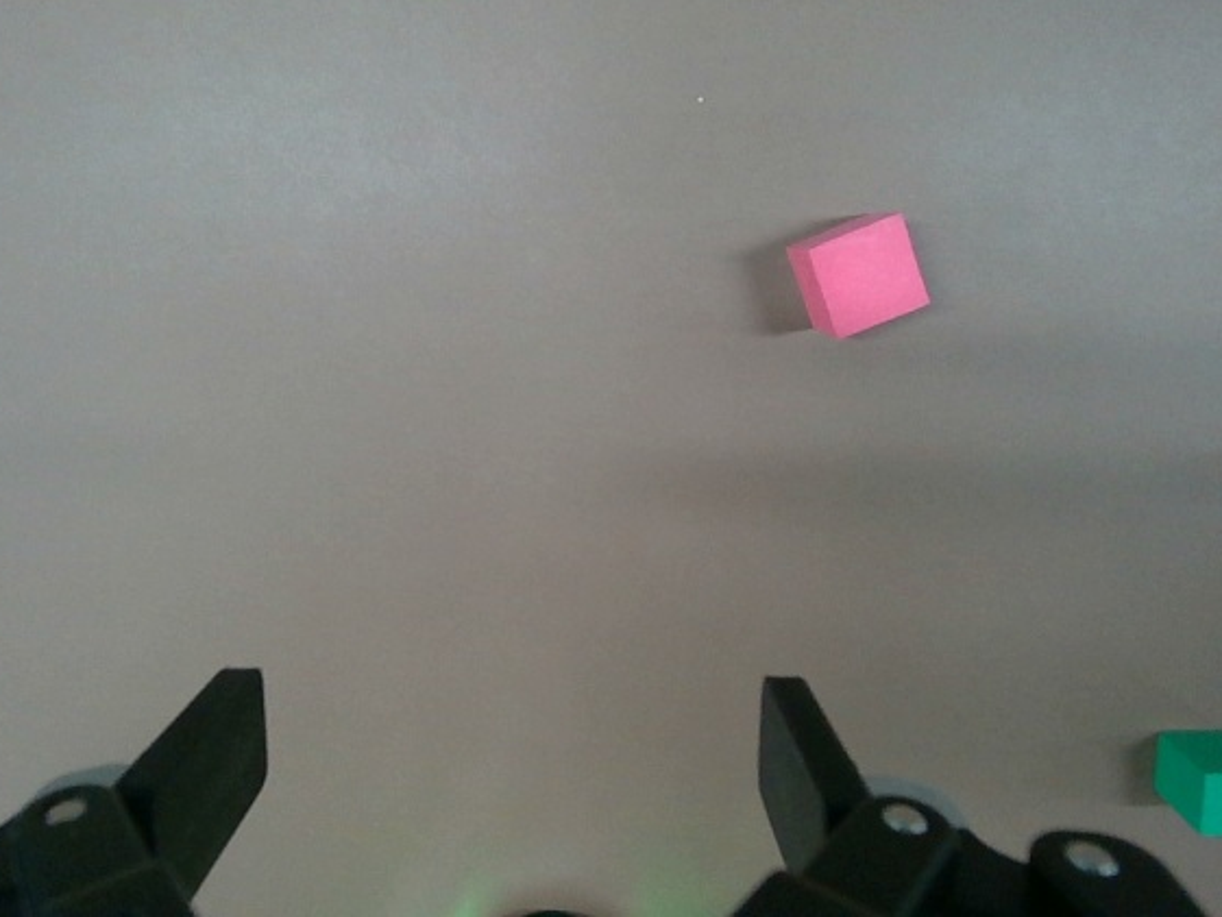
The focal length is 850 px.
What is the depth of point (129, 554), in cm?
63.7
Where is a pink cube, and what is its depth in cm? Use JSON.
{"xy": [857, 273], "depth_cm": 51.0}
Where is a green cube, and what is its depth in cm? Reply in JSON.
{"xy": [1205, 769], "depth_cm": 59.1}
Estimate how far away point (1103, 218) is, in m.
0.554
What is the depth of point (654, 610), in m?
0.627
